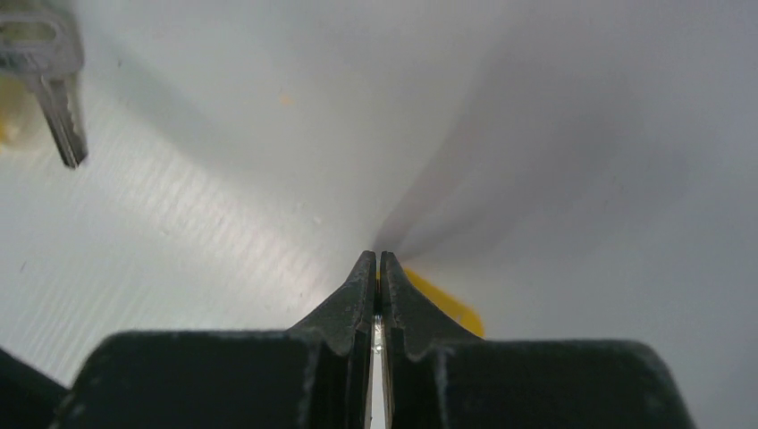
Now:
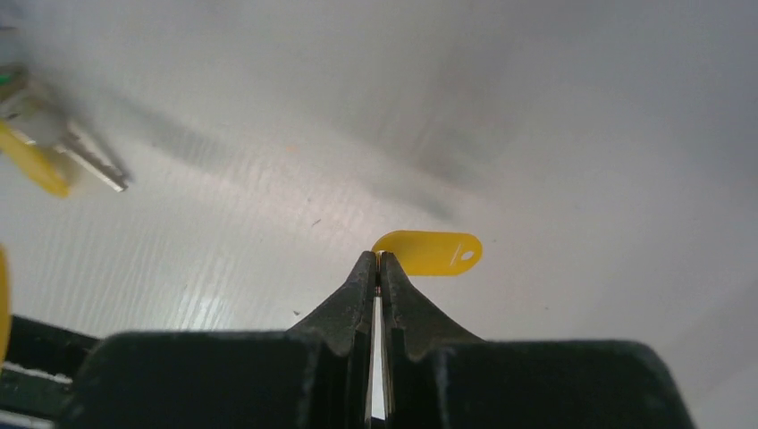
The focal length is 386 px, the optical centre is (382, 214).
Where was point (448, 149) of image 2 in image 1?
[485, 136]
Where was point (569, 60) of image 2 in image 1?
[653, 44]
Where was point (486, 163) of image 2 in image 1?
[533, 165]
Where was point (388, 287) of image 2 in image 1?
on the gripper
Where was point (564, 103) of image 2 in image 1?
[642, 100]
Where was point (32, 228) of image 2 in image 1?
out of view
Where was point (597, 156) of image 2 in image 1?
[682, 183]
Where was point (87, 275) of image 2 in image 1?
out of view
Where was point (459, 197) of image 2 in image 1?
[491, 207]
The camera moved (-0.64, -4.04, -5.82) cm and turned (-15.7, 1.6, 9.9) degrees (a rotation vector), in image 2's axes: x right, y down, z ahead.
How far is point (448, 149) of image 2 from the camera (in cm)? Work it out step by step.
Same point in image 1: (485, 136)
Lens distortion: small
With the camera's turn undone = (485, 136) rotated by (15.7, -1.6, -9.9) degrees = (458, 0)
Disparity in y = 0 − 149 = -149 px
Pixels from centre = 0 − 214 = -214 px
Depth = (focal length × move down − pixels from centre × move ahead) / disparity = (386 × (-4.04) − (-214) × (-5.82)) / (-149) = (-1559.44 − 1245.48) / (-149) = -2804.92 / (-149) = 18.8 cm
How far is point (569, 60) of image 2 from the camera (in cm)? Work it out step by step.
Same point in image 1: (653, 44)
Lens distortion: small
With the camera's turn undone = (653, 44) rotated by (15.7, -1.6, -9.9) degrees = (641, -154)
Disparity in y = -154 − 60 = -214 px
Pixels from centre = -154 − 214 = -368 px
Depth = (focal length × move down − pixels from centre × move ahead) / disparity = (386 × (-4.04) − (-368) × (-5.82)) / (-214) = (-1559.44 − 2141.76) / (-214) = -3701.2 / (-214) = 17.3 cm
